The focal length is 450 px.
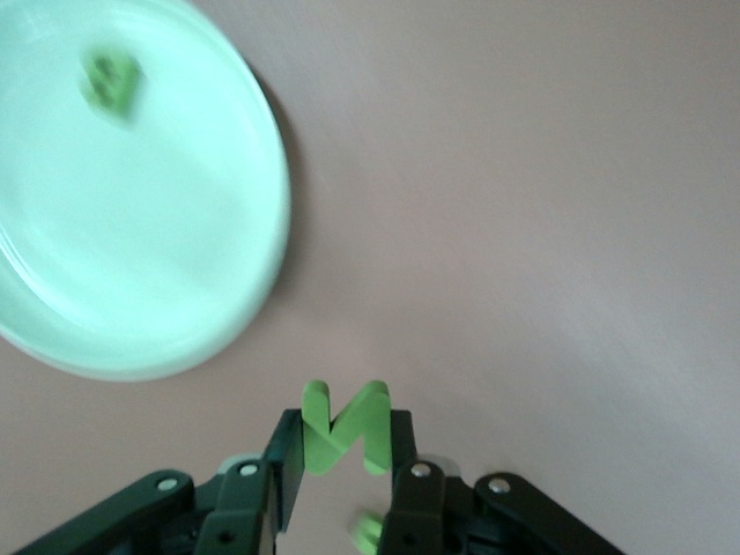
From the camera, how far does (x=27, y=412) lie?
0.920 ft

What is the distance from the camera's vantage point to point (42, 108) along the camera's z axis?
24.3 centimetres

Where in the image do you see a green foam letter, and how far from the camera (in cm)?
(345,426), 15.3 cm

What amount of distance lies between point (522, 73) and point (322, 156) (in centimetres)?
11.2

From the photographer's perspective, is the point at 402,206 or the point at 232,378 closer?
the point at 402,206

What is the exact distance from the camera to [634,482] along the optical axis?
264 millimetres

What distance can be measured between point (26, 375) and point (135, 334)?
0.290 feet

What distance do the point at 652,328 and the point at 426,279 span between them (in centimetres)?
12.9

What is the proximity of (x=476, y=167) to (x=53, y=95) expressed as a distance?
0.232 metres

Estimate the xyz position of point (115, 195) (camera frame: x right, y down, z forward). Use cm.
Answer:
(-14.5, -4.8, 24.9)

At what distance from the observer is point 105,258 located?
256 millimetres

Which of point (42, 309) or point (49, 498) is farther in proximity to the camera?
point (49, 498)

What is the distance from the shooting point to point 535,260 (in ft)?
0.802

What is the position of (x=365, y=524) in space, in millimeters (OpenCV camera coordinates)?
(-5, 147, 271)

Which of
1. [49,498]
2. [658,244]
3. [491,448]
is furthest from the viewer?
[49,498]

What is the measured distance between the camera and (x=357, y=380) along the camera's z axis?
263mm

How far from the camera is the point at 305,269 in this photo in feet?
0.830

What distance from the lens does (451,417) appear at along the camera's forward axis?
0.865 ft
